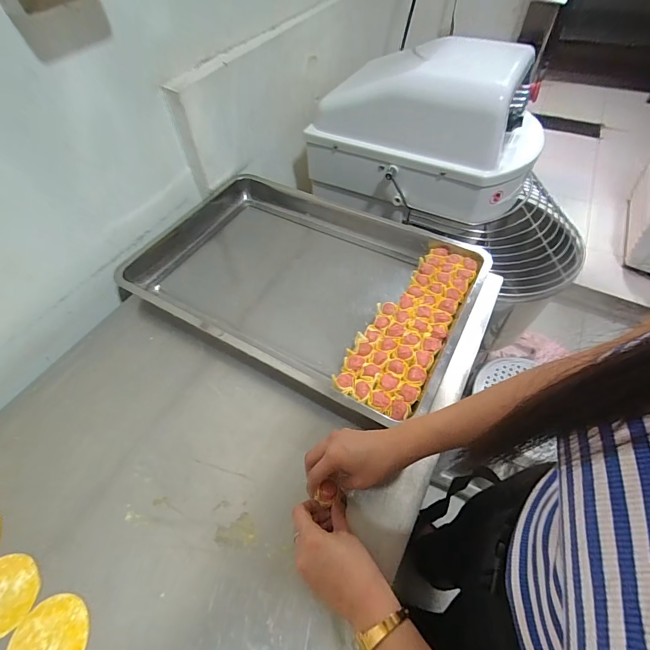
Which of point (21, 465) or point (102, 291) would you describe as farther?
point (102, 291)

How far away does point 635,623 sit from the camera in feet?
0.44

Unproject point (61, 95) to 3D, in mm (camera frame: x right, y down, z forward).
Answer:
(-376, -327, 500)

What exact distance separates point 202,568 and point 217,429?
16.4cm

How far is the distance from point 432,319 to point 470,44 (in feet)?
2.14

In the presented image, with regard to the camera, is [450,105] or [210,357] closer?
[210,357]

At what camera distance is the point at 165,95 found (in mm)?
638

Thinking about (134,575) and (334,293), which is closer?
(134,575)

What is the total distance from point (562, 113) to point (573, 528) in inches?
112.49

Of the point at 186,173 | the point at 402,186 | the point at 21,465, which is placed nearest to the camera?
the point at 21,465

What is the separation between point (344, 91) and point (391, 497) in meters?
0.78

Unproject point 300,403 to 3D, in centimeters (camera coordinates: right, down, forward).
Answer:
(-3.7, 11.8, 52.9)

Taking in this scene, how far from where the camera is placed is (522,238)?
82.3 centimetres

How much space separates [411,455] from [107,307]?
2.022ft

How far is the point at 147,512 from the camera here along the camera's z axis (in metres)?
0.44

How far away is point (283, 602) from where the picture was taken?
386mm

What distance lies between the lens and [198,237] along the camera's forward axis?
76.9 centimetres

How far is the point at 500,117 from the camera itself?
67.4 centimetres

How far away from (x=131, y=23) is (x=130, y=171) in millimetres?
221

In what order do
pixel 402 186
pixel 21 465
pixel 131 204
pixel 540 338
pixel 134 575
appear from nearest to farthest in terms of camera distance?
pixel 134 575, pixel 21 465, pixel 131 204, pixel 402 186, pixel 540 338

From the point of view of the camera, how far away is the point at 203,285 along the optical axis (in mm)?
691

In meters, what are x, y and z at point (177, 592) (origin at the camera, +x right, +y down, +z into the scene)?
(-0.167, 0.302, 0.396)

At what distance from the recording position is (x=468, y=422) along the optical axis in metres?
0.36
